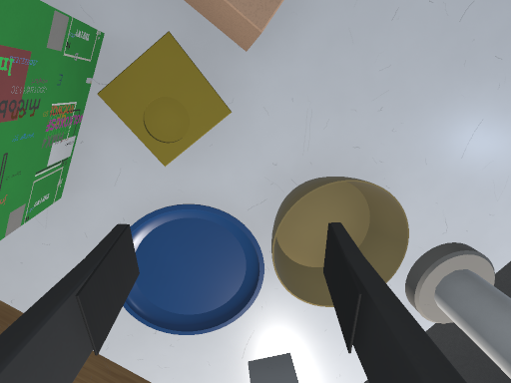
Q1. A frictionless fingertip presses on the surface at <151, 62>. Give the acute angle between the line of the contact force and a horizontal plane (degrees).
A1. around 90 degrees

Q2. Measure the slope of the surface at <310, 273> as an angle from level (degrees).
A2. around 74 degrees

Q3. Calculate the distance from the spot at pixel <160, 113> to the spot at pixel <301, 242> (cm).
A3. around 17.2 centimetres

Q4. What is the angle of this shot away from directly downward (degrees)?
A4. around 20 degrees

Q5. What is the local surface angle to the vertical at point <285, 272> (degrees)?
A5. around 12 degrees

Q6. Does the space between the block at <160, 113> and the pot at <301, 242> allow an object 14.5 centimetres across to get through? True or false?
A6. false

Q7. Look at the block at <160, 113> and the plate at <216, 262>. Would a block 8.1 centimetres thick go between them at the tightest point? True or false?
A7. false

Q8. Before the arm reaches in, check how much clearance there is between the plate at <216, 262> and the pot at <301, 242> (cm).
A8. around 1.3 centimetres

